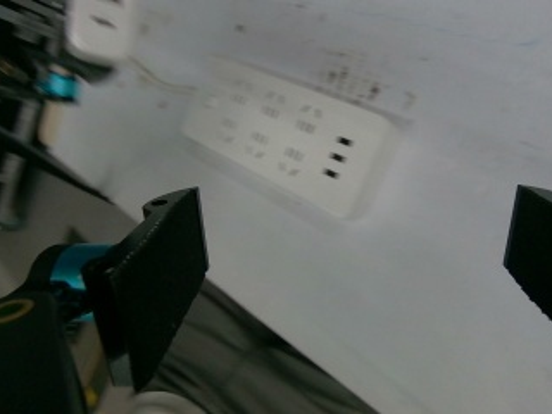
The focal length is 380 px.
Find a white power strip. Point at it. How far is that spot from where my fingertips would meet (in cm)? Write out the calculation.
Where the fingertips would meet: at (348, 228), depth ≈ 11.2 cm
White power strip: at (307, 140), depth ≈ 31.9 cm
Forward = object depth - fingertip depth = 31.9 - 11.2 = 20.7 cm
Right of the fingertips ≈ -1.8 cm
Down from the fingertips ≈ -6.3 cm
Straight-line distance = √(forward² + right² + down²) = √(20.7² + (-1.8)² + (-6.3)²) = 21.7 cm
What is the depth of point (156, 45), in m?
0.47
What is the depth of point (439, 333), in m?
0.29
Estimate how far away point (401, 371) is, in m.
0.30
